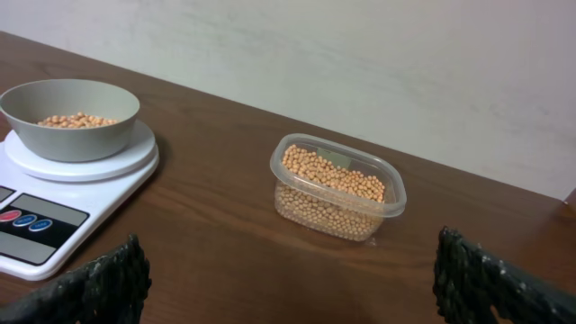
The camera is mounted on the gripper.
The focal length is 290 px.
Operator: what depth is the bowl at 40,99 at
Give it in cm.
Robot: 31.5 centimetres.
Operator: Could you work out how far sideways the hand has to go to line up with the bowl at 40,99 in cm?
Robot: 26.8 centimetres to the left.
Operator: can u tell if the white digital scale at 60,196 is left or right of gripper
Robot: Left.
Operator: In the wrist-mounted camera's picture, how far above or below the tool's aim does the bowl at 40,99 appear in cm?
Robot: 0.1 centimetres up.
Operator: Along the approach direction, how far must the gripper still advance to reach the white digital scale at 60,196 in cm?
Robot: 15.9 centimetres.
